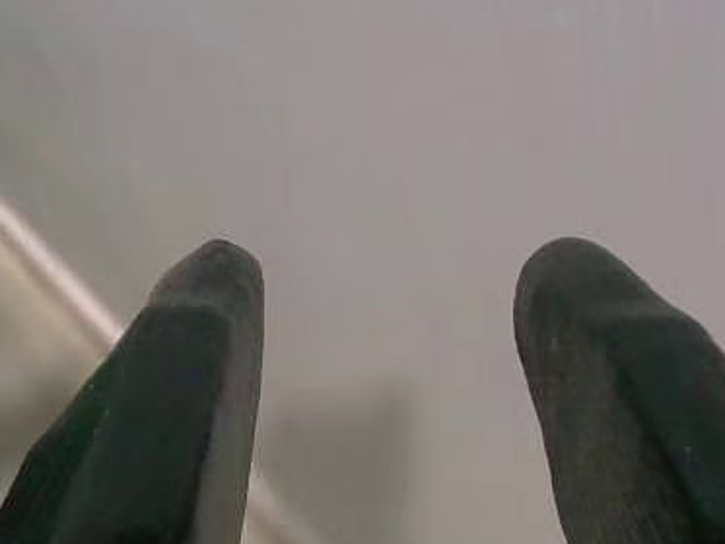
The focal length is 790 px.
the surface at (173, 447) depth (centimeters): 6.1
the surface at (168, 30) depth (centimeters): 29.6
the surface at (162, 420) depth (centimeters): 6.3
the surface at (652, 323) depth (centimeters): 7.7
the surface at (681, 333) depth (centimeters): 7.5
